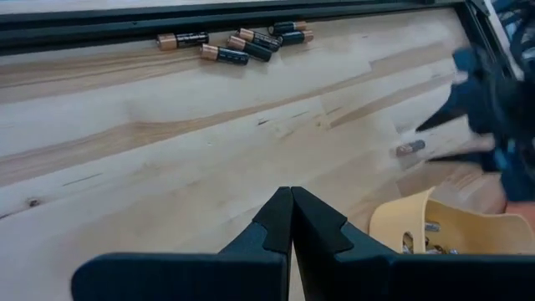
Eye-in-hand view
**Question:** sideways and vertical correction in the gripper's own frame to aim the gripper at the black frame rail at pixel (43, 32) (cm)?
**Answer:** Left 18.3 cm, up 7.2 cm.

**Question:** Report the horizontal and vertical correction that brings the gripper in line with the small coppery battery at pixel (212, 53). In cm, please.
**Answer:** Left 6.7 cm, up 5.7 cm.

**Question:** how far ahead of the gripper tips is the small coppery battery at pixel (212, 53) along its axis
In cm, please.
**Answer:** About 18.8 cm.

